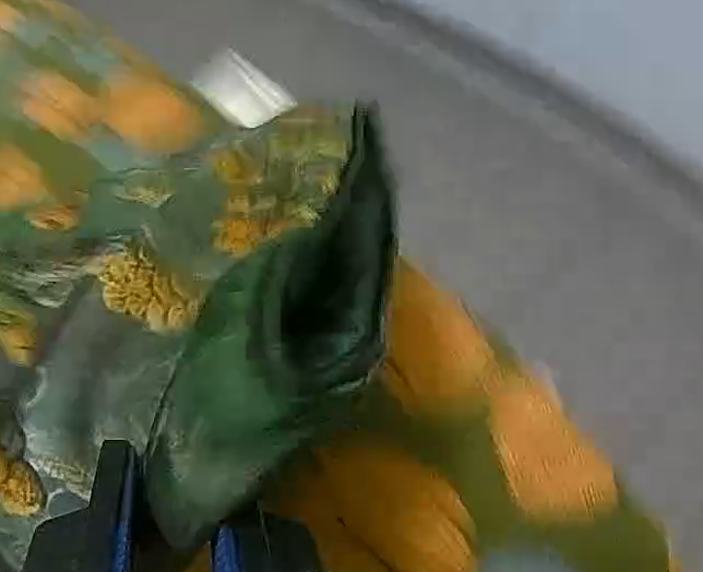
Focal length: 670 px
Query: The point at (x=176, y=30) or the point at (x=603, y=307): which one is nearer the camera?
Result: the point at (x=603, y=307)
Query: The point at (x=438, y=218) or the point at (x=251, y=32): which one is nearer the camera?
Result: the point at (x=438, y=218)
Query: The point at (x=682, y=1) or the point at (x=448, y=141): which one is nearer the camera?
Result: the point at (x=682, y=1)
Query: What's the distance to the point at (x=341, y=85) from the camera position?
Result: approx. 43.1 inches
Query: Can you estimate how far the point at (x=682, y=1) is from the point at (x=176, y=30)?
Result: approx. 35.9 inches
